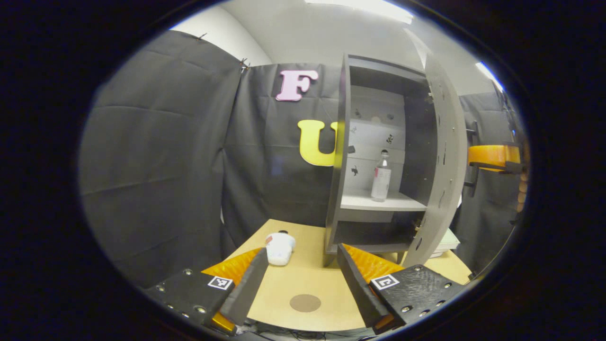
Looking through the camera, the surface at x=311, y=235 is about 872 mm away.
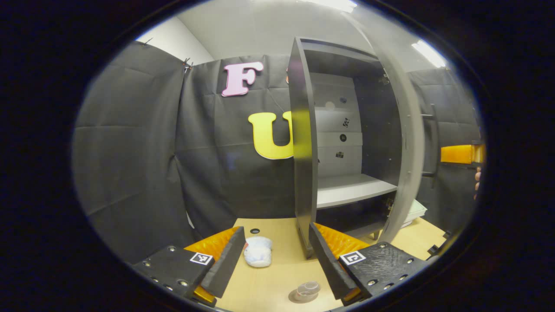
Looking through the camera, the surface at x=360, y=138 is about 680 mm away.
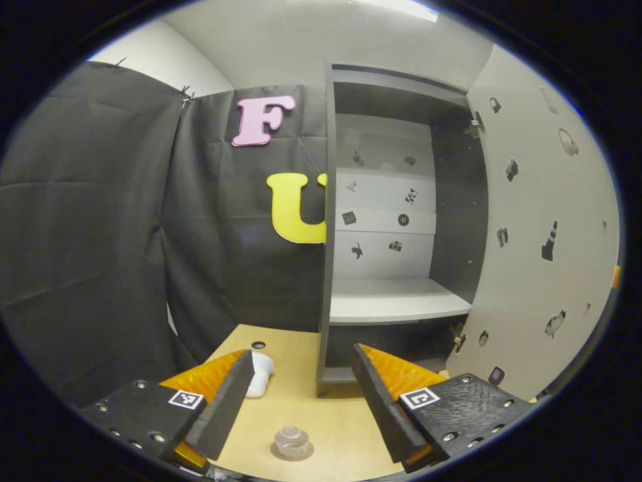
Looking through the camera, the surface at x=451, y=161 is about 552 mm away.
